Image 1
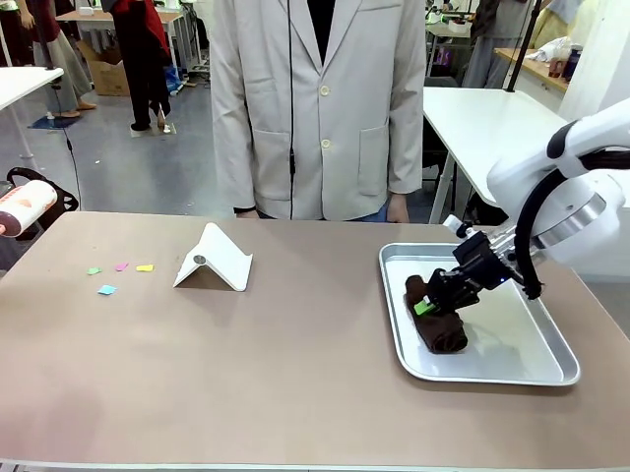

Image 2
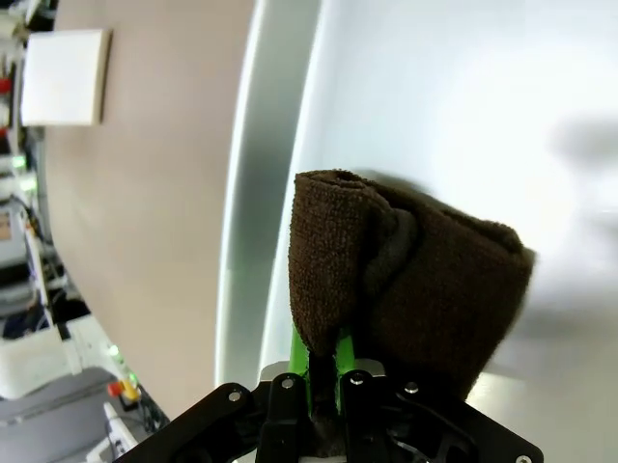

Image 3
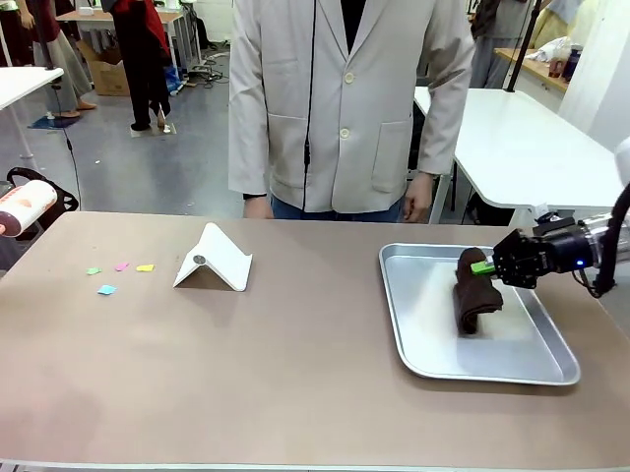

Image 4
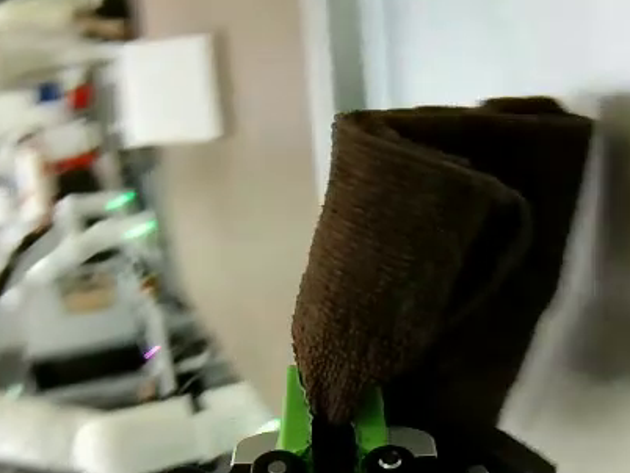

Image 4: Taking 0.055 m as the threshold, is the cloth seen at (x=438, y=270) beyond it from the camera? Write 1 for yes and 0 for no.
1

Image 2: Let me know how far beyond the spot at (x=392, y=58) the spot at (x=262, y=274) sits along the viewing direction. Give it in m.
0.06 m

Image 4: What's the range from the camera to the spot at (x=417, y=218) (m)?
0.11 m

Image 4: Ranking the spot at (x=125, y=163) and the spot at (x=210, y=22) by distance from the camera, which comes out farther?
the spot at (x=125, y=163)

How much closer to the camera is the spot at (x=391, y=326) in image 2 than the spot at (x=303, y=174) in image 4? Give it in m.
0.30 m

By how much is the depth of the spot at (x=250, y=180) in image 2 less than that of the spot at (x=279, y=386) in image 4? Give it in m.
0.43 m

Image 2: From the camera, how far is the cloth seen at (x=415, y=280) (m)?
0.12 m

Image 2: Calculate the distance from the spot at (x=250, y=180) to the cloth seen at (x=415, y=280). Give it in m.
0.09 m

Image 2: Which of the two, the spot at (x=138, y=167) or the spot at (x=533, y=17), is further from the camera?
the spot at (x=138, y=167)

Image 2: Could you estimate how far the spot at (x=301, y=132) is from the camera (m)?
0.16 m

